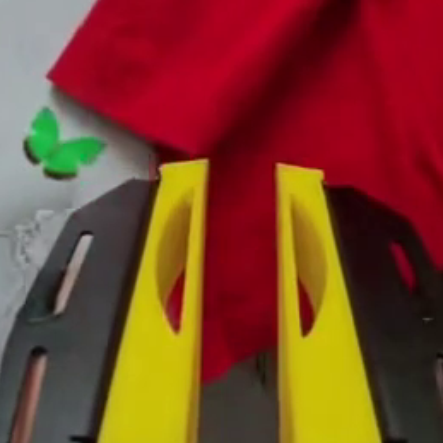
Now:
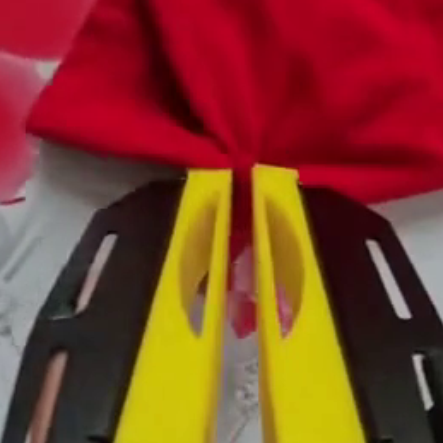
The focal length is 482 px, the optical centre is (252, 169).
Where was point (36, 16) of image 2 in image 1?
out of view
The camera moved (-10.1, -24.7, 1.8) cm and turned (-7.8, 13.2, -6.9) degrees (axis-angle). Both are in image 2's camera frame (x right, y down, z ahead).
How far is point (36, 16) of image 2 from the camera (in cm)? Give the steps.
Match in image 1: out of view, so can't triangulate
Depth ≈ 20.2 cm
